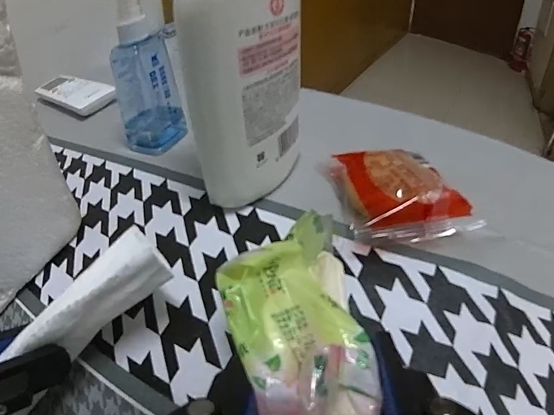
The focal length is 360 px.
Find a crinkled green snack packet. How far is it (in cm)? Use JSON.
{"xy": [302, 353], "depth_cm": 8.9}
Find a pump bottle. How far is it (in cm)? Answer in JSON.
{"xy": [241, 80], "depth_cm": 14.0}
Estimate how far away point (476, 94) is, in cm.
210.7
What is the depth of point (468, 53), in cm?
276.4
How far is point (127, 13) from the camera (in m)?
0.164
